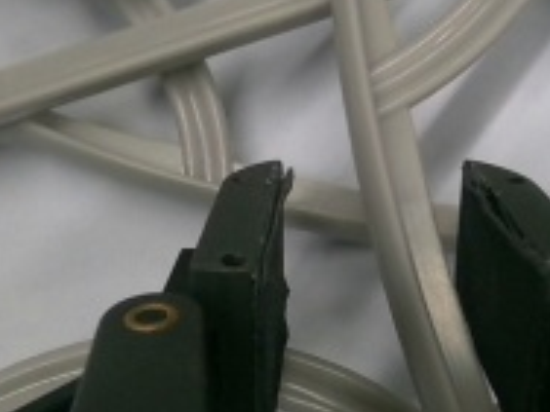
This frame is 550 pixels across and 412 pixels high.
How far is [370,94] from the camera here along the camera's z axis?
98mm

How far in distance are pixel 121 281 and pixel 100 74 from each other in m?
0.04

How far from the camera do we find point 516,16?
0.10m

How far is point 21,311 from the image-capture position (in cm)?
13.0

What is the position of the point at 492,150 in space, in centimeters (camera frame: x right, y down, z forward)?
(4.6, -1.2, 13.2)

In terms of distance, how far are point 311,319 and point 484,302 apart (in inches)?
1.74

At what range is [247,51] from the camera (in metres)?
0.14

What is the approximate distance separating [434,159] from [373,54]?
0.04 m

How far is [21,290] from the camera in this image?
0.429 ft

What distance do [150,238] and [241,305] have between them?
0.06 meters

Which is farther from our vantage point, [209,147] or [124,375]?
[209,147]

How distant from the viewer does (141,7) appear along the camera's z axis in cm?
13.3

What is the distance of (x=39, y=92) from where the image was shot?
0.12 metres

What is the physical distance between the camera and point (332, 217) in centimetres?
12.4

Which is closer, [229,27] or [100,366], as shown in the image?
[100,366]

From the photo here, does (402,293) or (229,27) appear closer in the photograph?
(402,293)

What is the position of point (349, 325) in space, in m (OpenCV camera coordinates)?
(0.015, 0.024, 0.126)

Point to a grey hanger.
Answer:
(405,252)
